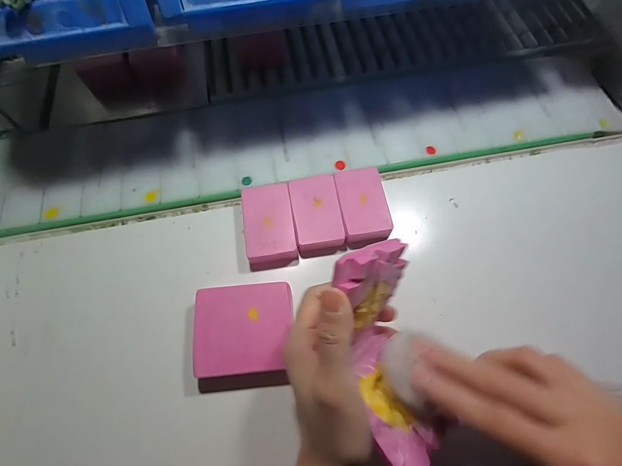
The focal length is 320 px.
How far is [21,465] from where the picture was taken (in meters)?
0.242

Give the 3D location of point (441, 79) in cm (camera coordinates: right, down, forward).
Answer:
(15.1, -17.8, 37.6)

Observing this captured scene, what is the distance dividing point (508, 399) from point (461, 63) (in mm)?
371

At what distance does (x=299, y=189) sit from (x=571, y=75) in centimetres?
35.0

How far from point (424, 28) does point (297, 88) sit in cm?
19.3

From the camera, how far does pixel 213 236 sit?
1.012 ft

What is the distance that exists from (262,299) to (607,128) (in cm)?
40.4

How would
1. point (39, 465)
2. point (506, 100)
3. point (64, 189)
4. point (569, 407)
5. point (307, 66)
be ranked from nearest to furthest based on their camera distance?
point (569, 407), point (39, 465), point (64, 189), point (506, 100), point (307, 66)

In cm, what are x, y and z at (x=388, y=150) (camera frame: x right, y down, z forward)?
(8.0, -8.5, 33.3)

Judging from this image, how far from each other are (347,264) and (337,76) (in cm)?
29.5

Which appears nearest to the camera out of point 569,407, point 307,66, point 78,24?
point 569,407

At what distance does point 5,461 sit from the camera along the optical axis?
0.792ft

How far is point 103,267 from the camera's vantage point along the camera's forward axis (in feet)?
0.967

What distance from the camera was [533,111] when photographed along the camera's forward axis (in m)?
0.351

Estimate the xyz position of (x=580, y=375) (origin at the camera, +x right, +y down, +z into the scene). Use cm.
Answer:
(15.2, 8.1, 18.3)

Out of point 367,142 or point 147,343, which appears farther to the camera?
point 367,142

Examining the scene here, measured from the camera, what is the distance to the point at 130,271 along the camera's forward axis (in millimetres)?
295

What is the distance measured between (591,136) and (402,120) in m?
0.198

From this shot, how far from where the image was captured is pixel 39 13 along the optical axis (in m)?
0.213

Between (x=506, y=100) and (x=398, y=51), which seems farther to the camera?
(x=398, y=51)

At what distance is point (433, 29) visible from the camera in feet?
1.366

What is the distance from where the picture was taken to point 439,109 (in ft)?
1.160

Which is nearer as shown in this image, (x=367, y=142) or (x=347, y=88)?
(x=367, y=142)
